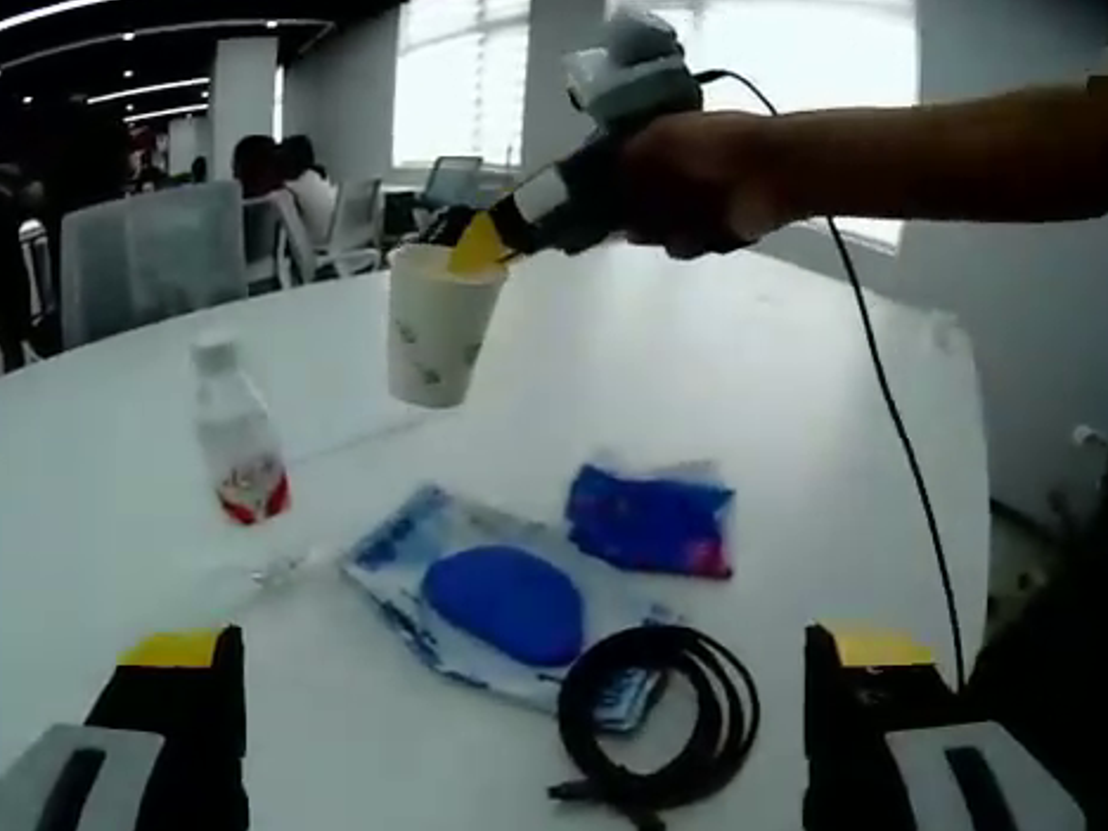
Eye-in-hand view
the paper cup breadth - 5.7 cm.
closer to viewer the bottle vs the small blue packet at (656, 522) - The bottle.
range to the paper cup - 26.8 cm.
